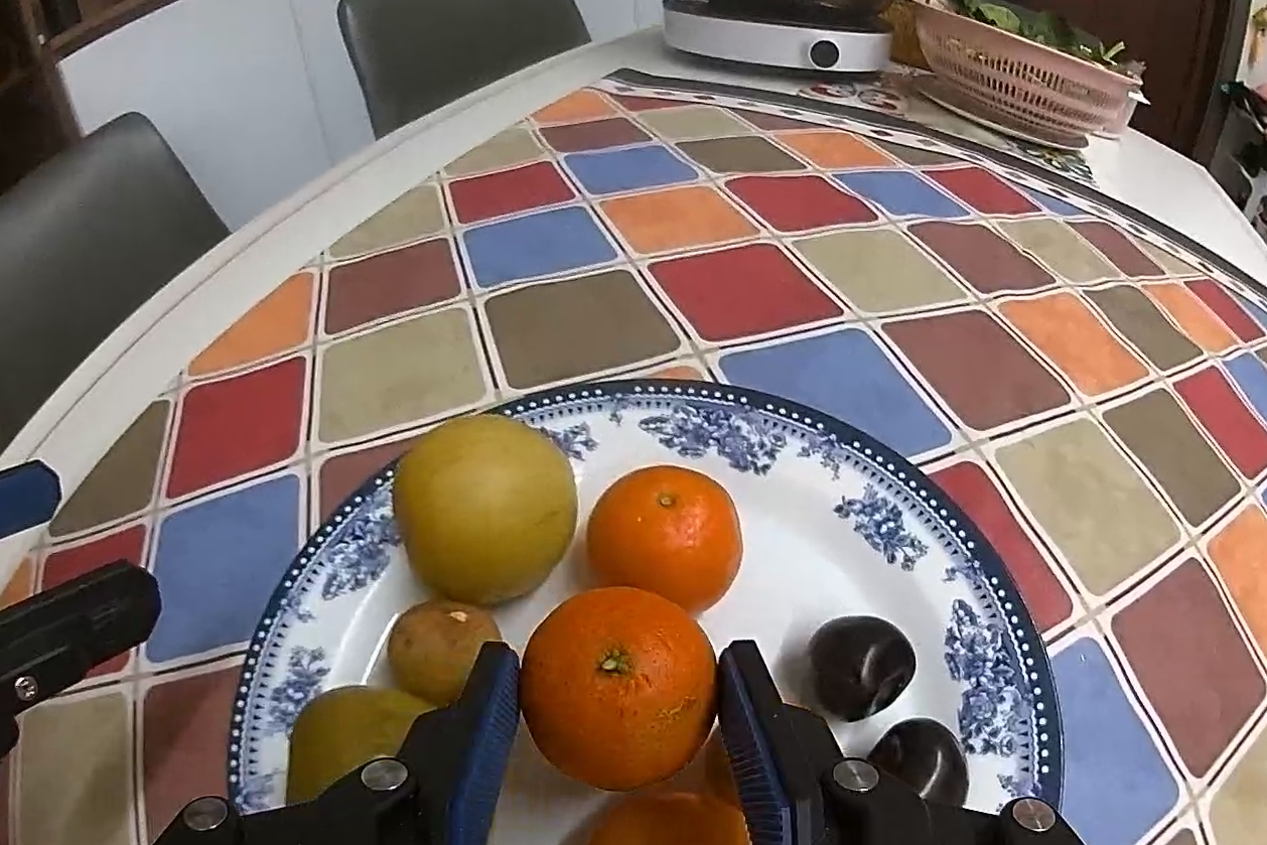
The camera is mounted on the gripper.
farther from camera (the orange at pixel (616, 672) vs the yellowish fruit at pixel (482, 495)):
the yellowish fruit
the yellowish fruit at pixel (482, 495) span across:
4.5 centimeters
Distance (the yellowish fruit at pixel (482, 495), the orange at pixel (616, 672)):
5.6 centimeters
